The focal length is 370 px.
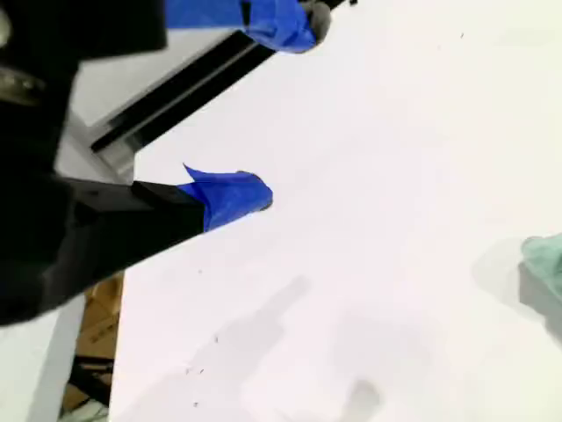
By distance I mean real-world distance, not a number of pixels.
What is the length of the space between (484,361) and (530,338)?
18 millimetres

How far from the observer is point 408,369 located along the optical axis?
0.15 metres

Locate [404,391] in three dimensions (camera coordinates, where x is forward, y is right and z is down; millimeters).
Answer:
(147, 40, 79)

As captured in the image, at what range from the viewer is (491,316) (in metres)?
0.15

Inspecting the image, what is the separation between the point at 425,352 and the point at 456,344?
12mm

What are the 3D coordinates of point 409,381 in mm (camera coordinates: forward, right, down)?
(148, 42, 75)

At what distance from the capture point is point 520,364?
0.434ft

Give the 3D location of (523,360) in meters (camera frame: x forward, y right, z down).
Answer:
(0.132, 0.076, 0.059)

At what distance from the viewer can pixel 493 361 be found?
0.14 m

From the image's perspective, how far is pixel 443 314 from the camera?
16.0 centimetres

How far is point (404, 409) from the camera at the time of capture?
0.468ft

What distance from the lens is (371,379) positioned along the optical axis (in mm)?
157

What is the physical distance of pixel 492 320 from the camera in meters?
0.15

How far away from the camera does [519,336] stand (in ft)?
0.46
